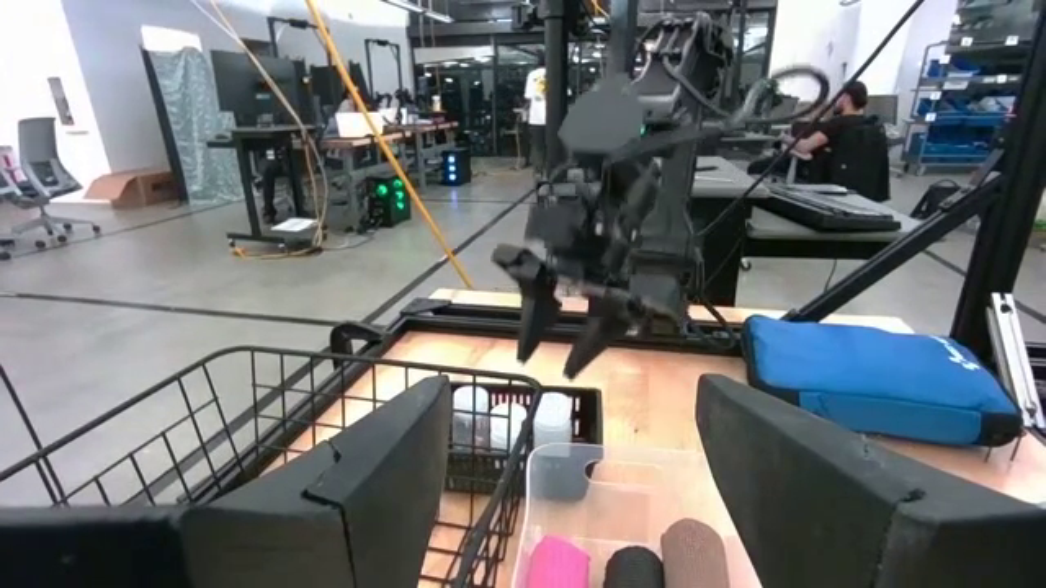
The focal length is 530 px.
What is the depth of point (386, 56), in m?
5.268
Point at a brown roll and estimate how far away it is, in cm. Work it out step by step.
Pixel: (692, 544)
Endpoints: (662, 553), (724, 553)
Apparent size = 724 - 662 = 62 px
Real size ≈ 3.8 cm
Distance = focal length · real size / apparent size = 530 · 3.8 / 62 = 32.5 cm
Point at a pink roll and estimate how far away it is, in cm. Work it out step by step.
Pixel: (558, 557)
Endpoints: (530, 561), (589, 561)
Apparent size = 589 - 530 = 59 px
Real size ≈ 3.8 cm
Distance = focal length · real size / apparent size = 530 · 3.8 / 59 = 34.1 cm
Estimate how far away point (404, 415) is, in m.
0.083
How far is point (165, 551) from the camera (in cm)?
3.5
